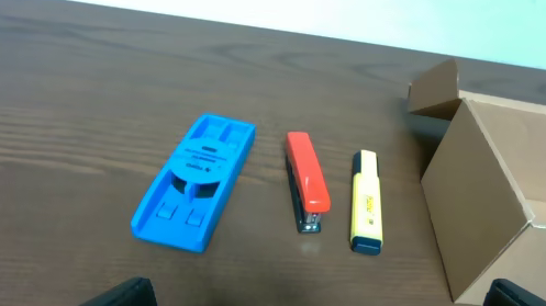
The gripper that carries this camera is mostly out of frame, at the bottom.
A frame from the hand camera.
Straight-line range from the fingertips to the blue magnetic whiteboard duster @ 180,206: 206 mm.
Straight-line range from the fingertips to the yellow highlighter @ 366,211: 210 mm.
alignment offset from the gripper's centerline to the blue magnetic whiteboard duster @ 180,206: 104 mm left, 71 mm down.
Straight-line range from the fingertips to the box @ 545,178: 325 mm.
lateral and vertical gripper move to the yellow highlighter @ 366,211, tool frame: 42 mm right, 89 mm down.
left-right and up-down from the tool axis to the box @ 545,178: 216 mm right, 80 mm down.
